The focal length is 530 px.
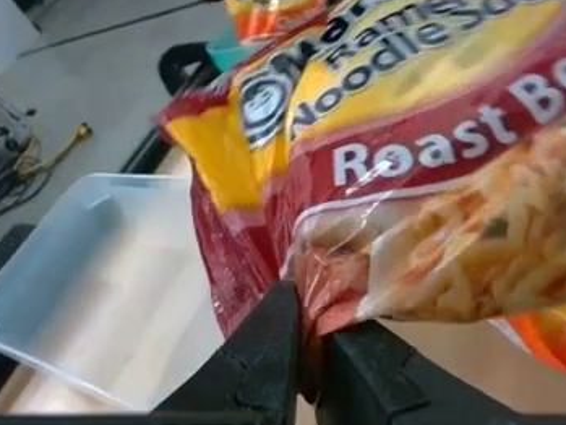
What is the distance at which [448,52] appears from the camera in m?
0.105

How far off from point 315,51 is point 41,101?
3688mm

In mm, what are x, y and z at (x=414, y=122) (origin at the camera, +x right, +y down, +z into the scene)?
(24, -17, 99)

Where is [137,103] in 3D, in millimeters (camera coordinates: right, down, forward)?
(-763, -570, 2700)

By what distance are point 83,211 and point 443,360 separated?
0.810ft

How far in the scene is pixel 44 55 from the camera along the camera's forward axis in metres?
4.047

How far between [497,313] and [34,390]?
324 millimetres

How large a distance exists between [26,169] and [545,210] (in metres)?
3.003

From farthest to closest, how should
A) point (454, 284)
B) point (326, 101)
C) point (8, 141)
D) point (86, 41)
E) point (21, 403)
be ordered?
point (86, 41)
point (8, 141)
point (21, 403)
point (326, 101)
point (454, 284)

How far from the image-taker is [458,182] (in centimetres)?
9.2

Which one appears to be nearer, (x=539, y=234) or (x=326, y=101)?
(x=539, y=234)

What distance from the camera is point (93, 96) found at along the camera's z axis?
3.023 meters

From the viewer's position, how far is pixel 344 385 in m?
0.075

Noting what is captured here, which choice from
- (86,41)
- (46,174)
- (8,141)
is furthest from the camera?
(86,41)

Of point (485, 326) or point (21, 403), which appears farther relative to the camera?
point (21, 403)

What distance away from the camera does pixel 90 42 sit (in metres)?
3.772

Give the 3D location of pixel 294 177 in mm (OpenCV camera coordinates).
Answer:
(2, -7, 105)

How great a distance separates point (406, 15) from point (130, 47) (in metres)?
3.497

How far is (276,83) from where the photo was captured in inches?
4.82

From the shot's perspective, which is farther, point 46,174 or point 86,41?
point 86,41

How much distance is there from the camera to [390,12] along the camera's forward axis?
0.120 meters

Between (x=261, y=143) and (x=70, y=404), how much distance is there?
0.263 metres

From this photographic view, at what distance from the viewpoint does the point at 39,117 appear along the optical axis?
3.175 meters
